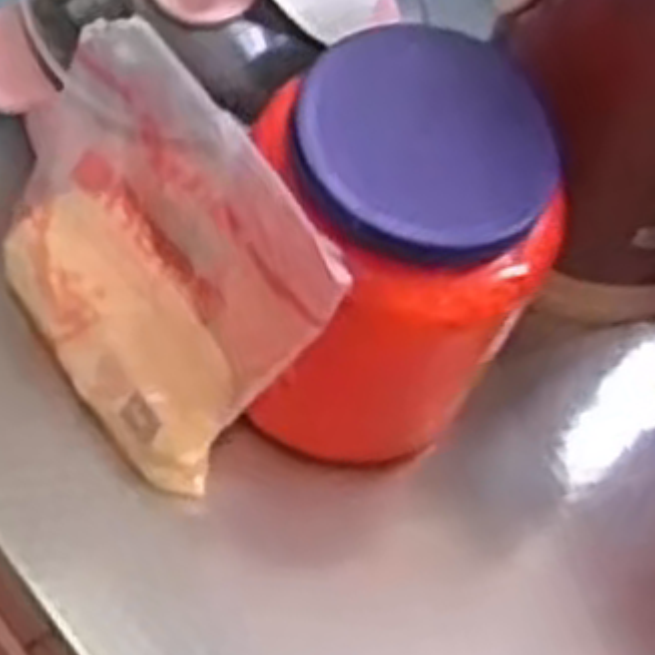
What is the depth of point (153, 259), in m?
0.662
